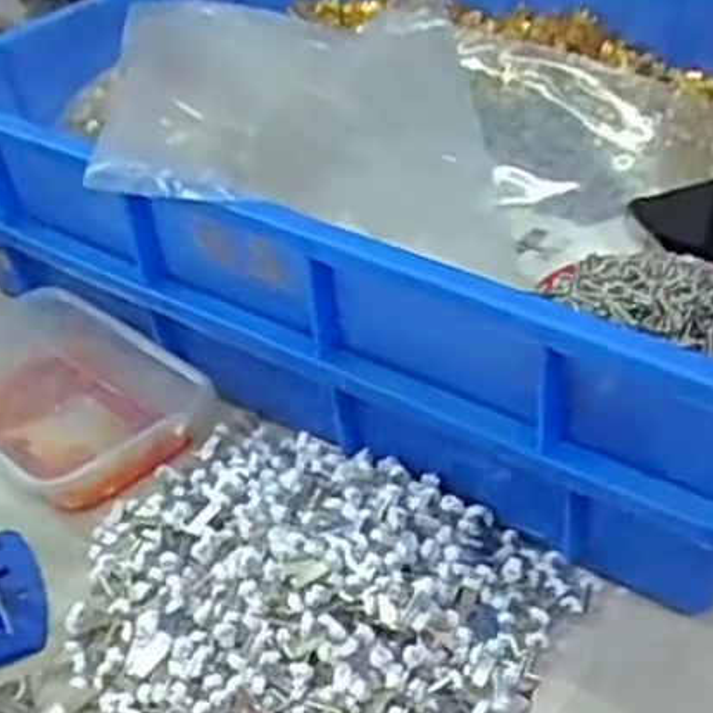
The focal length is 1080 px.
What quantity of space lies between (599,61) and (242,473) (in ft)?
1.140

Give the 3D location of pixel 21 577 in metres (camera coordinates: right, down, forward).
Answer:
(-0.163, 0.108, 0.518)

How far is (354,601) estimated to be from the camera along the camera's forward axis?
45.3 cm

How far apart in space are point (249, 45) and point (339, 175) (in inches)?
5.48

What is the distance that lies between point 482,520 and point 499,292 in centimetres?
13.1

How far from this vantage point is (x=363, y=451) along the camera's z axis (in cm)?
53.3

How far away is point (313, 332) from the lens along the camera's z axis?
519mm

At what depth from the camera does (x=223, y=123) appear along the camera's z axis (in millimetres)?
580

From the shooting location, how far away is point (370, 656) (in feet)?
1.425

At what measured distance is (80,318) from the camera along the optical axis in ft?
2.137

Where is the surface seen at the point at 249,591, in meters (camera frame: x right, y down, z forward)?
(-0.047, 0.103, 0.462)

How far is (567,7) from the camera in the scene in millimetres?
728

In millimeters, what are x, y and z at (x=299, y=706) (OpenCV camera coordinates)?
(-23, 142, 424)

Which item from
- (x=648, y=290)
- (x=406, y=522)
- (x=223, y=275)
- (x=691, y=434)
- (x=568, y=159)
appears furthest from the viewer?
(x=568, y=159)

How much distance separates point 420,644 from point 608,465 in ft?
0.353

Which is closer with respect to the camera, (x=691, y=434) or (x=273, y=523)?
(x=691, y=434)

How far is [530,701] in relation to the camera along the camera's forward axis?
1.426 feet

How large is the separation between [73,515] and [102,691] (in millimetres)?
131

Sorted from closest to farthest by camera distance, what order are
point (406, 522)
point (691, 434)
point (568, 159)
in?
point (691, 434), point (406, 522), point (568, 159)

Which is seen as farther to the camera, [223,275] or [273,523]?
[223,275]

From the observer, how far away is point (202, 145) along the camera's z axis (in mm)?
572

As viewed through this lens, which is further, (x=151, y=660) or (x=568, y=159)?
(x=568, y=159)

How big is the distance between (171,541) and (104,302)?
176 mm
